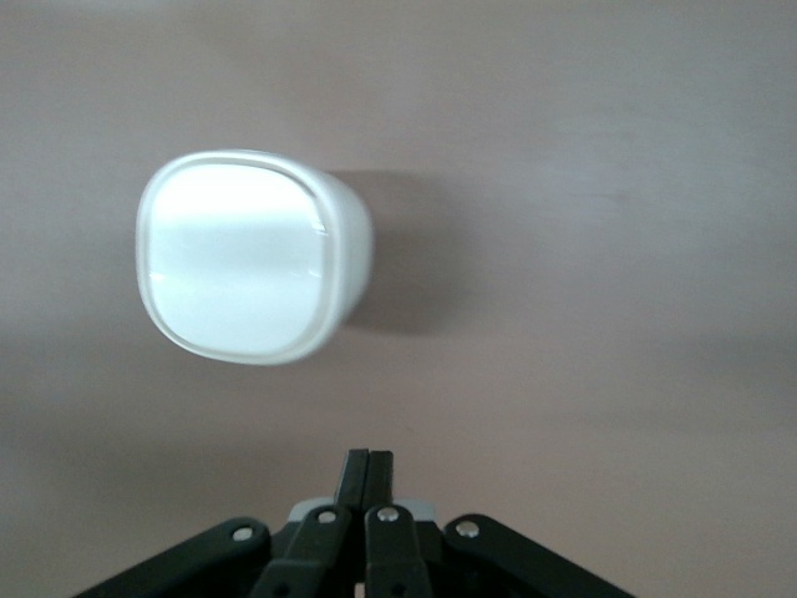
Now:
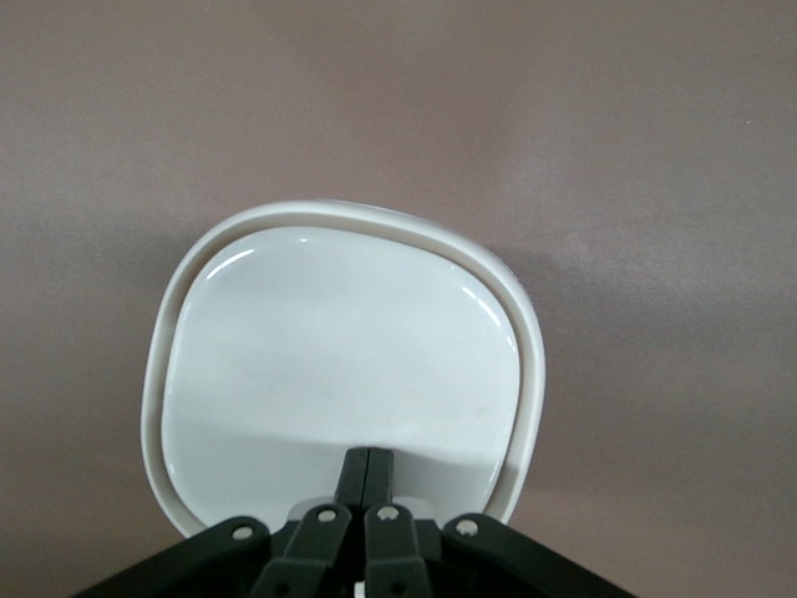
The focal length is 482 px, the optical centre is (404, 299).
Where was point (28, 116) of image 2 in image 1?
[58, 125]
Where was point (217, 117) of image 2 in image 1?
[178, 107]
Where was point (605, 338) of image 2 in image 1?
[461, 224]
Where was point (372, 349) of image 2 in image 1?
[247, 223]
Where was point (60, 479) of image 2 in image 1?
[118, 367]
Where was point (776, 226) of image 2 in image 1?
[572, 127]
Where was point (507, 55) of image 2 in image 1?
[364, 32]
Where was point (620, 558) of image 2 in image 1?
[495, 380]
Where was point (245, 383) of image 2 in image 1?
[188, 251]
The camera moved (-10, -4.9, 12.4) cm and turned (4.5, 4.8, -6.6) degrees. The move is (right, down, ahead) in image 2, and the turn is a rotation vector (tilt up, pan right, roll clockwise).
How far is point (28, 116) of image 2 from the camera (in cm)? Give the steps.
Match in image 1: (58, 125)
Lens distortion: small
Without the rotation = (58, 125) rotated by (-4.5, -4.8, 6.6) degrees = (26, 115)
Shift in x = 26 − 28 = -2 px, too small to triangulate
Depth ≈ 28.6 cm
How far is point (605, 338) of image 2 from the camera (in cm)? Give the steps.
Match in image 1: (461, 224)
Lens distortion: small
Without the rotation = (461, 224) rotated by (-4.5, -4.8, 6.6) degrees = (426, 267)
Shift in x = 426 − 605 = -179 px
Pixels from centre = 426 − 404 = 22 px
Depth = (focal length × move right − pixels from centre × move ahead) / shift = (482 × (-10) − 22 × 12.4) / (-179) = (-4820 − 272.8) / (-179) = -5092.8 / (-179) = 28.5 cm
